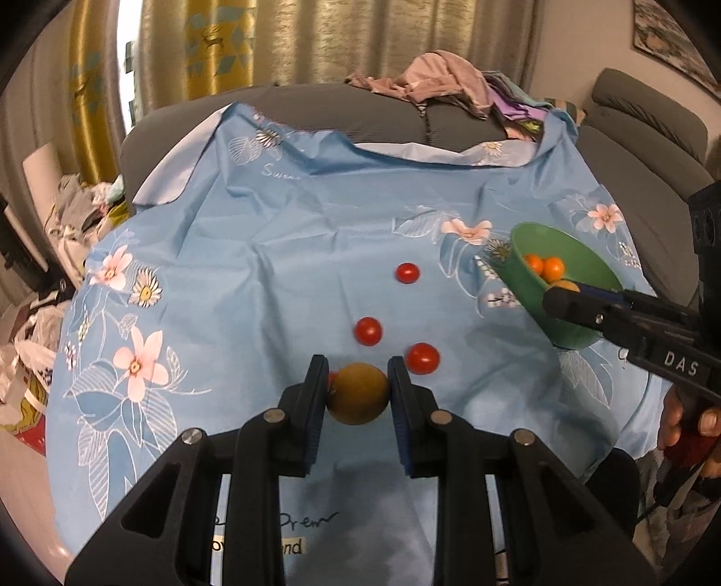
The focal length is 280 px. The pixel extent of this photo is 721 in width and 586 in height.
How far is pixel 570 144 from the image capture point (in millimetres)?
582

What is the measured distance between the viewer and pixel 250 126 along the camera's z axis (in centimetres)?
46.6

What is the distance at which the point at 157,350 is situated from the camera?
0.234m

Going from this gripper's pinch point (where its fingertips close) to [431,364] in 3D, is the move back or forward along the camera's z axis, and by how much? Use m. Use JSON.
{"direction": "forward", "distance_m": 0.112}

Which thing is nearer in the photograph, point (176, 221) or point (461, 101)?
point (176, 221)

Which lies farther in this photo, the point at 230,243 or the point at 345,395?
the point at 230,243

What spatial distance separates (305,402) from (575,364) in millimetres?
338

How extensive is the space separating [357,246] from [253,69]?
88.9 cm

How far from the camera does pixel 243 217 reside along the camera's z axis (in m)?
0.412

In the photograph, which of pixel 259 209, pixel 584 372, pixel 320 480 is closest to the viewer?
pixel 320 480

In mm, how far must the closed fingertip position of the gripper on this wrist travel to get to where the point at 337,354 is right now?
140

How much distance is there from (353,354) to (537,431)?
8.05 inches

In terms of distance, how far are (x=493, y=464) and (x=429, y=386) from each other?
190 mm

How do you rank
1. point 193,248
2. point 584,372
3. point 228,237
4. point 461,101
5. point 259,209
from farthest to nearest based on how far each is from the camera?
point 461,101 > point 259,209 > point 228,237 > point 193,248 > point 584,372

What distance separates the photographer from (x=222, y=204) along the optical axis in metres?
0.434

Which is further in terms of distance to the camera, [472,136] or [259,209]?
[472,136]

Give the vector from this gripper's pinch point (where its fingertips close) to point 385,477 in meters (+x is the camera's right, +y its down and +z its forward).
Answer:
(0.018, 0.096, 0.036)

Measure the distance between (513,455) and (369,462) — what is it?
0.138 metres

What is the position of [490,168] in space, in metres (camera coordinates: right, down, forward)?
(0.343, -0.336, 0.624)

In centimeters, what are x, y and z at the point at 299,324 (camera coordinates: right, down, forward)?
(-6.6, 3.2, 28.7)

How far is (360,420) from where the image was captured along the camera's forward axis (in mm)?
104

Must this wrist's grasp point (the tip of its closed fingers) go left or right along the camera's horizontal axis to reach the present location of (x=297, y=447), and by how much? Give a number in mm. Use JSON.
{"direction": "left", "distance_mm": 18}

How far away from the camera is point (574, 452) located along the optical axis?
0.601 ft

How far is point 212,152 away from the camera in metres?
0.455

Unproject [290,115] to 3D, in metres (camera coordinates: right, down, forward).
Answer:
(-0.151, -0.381, 0.486)

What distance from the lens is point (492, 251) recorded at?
0.409m

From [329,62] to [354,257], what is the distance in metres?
0.892
